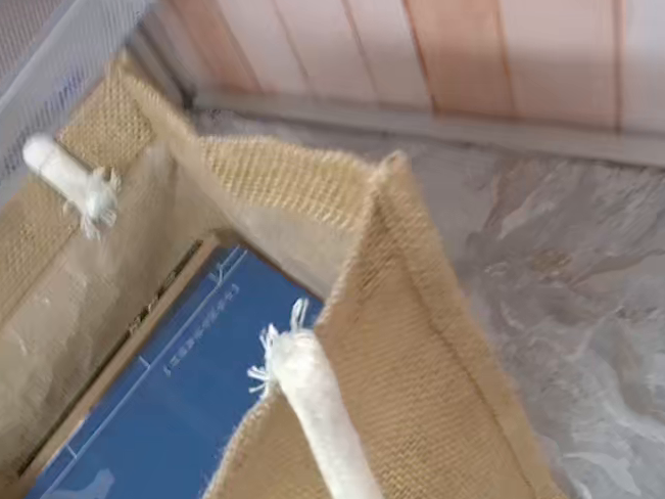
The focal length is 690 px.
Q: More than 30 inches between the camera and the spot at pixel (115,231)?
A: no
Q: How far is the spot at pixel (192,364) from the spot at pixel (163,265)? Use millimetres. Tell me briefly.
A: The spot at pixel (192,364) and the spot at pixel (163,265) are 52 millimetres apart.
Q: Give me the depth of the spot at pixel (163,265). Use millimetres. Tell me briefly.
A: In camera coordinates, the spot at pixel (163,265) has a depth of 324 millimetres.
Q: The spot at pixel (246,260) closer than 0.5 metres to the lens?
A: yes
